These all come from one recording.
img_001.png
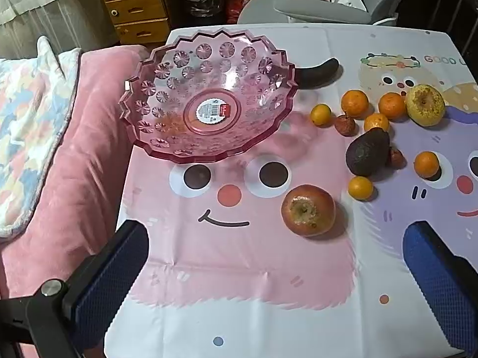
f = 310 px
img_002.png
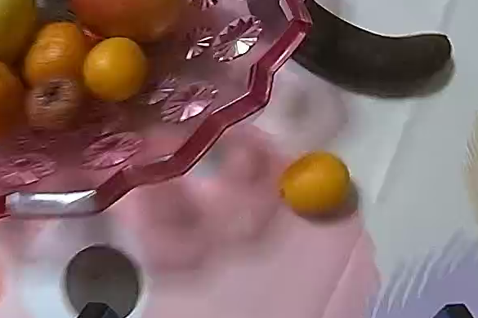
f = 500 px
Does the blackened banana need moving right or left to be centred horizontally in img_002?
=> left
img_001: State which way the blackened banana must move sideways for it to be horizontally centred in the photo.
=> left
